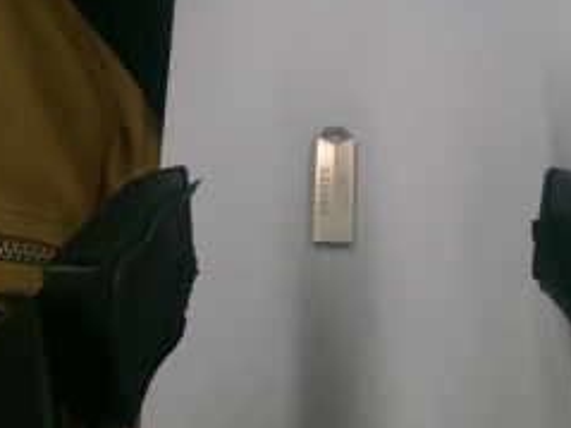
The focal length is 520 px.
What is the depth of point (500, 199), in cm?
16.6
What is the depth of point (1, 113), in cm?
17.0
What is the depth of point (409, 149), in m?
0.170
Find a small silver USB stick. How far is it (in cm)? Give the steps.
Pixel: (333, 187)
Opposite edges: (333, 127), (333, 242)
Size in the image = 242 − 127 = 115 px
Real size ≈ 3.8 cm
Depth = focal length × real size / size in the image = 520 × 3.8 / 115 = 17.2 cm
